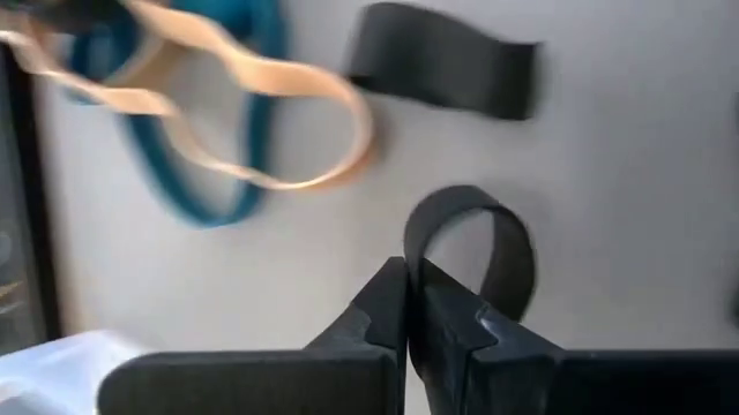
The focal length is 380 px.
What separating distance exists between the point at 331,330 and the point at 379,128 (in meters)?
0.083

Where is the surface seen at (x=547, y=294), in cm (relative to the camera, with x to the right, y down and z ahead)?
(5.5, 2.6, 11.6)

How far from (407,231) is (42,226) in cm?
23.8

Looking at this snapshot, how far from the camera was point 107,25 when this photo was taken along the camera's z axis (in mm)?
142

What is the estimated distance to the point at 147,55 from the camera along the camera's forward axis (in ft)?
0.491

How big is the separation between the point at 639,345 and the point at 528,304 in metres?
0.032

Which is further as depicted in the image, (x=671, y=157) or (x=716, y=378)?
(x=671, y=157)

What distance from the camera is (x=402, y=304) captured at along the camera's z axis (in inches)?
2.96

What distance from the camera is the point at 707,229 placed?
0.097m

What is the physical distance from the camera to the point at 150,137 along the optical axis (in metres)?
0.166

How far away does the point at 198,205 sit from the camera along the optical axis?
0.165 metres

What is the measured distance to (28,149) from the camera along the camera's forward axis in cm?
21.8

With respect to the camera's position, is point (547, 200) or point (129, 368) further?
point (547, 200)

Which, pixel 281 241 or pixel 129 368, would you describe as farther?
pixel 281 241

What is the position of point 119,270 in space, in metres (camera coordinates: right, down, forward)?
(-0.143, 0.033, 0.209)

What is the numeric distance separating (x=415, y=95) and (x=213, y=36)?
0.076 m

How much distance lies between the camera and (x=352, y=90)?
11.9cm
